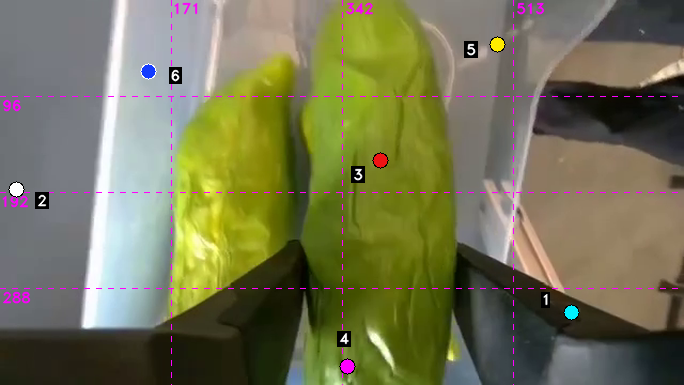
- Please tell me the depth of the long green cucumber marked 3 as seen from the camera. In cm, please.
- ~9.1 centimeters.
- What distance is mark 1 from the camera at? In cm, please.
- ~6.3 centimeters.
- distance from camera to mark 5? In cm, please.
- ~20.1 centimeters.
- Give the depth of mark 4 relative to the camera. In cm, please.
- ~8.7 centimeters.
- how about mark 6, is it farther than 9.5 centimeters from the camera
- Yes.
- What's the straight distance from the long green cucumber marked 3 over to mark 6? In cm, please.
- ~12.8 centimeters.
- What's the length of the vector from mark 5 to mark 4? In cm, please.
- ~19.6 centimeters.
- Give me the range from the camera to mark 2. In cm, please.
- ~15.3 centimeters.
